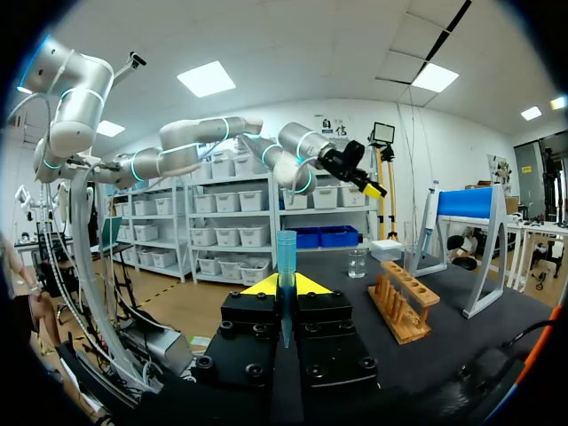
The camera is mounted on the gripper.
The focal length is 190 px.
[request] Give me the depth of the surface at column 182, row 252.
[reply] 2.48 m.
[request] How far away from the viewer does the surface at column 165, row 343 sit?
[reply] 0.59 m.
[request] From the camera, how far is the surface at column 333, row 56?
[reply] 1.57 m.
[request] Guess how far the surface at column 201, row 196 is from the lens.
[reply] 2.24 m.
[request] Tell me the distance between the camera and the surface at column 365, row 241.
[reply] 2.00 m.
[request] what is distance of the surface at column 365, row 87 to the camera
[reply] 2.13 m.
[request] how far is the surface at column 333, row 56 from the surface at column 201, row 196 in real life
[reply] 2.36 m.
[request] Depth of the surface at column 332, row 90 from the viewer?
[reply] 2.31 m.
